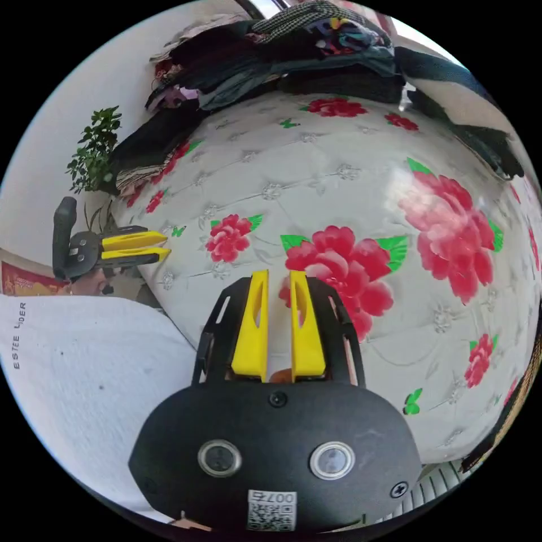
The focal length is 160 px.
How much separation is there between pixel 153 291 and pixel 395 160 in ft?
1.793

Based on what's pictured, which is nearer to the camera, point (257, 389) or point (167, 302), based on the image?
point (257, 389)

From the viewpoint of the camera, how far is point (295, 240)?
215 mm

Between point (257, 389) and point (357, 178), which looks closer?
point (257, 389)

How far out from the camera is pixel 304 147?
25.1cm

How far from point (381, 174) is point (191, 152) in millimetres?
585

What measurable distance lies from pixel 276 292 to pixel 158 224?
38.5 centimetres

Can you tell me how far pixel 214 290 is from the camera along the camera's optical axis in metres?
0.239

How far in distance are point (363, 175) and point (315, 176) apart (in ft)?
0.258

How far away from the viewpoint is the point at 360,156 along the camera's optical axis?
0.680 feet

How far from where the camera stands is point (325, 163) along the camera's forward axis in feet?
0.744

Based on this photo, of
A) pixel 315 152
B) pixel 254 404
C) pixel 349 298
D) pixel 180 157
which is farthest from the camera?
pixel 180 157

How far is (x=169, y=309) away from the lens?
0.265m

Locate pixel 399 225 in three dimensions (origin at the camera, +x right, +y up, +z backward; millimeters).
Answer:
(173, 69, -170)

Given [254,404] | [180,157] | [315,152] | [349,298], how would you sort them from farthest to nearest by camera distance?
[180,157] > [315,152] > [349,298] > [254,404]

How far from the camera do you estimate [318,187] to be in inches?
8.71

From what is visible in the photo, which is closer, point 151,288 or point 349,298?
point 349,298

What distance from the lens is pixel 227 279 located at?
23.6cm

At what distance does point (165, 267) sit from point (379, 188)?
0.421 metres

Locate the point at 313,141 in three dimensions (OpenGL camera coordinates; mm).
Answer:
(83, 269, -246)

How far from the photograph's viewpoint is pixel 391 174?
0.603 feet

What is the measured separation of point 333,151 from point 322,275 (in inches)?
9.33

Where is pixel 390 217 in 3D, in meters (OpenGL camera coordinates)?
(0.164, 0.082, -0.176)
